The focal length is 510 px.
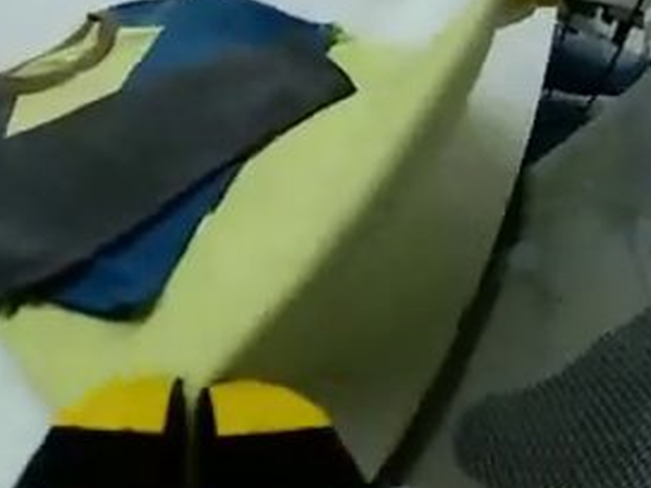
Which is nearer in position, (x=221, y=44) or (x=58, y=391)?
(x=58, y=391)

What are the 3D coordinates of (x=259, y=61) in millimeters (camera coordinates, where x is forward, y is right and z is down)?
(373, -48, -141)

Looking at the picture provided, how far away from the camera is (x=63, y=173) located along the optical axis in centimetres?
28.5

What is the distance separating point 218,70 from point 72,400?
0.854 feet

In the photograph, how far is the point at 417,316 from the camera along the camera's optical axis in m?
0.276

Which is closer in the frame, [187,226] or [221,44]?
[187,226]

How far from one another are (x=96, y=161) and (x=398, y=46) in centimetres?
27.6

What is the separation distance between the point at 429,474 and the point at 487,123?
0.261 m

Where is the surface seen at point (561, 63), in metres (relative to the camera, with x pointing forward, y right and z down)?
(1.002, 0.553, -0.366)

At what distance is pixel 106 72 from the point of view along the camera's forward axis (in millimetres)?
352

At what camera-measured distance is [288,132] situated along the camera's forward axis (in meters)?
0.339

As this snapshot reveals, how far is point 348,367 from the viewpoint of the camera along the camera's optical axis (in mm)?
254

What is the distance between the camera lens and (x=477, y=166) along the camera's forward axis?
349mm

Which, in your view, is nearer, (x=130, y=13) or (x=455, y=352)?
(x=455, y=352)

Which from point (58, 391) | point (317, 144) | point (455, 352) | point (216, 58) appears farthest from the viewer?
point (216, 58)

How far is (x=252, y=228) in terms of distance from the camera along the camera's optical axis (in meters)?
0.290

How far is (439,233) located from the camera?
0.311 m

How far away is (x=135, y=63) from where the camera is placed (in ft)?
1.186

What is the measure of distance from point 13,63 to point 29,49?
0.079ft

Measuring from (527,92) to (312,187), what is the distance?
0.239m

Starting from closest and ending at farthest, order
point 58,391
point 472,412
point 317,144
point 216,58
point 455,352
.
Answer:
point 58,391 < point 472,412 < point 455,352 < point 317,144 < point 216,58

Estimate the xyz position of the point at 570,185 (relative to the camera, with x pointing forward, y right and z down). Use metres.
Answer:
(0.321, 0.173, -0.033)

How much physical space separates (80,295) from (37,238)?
0.048 m
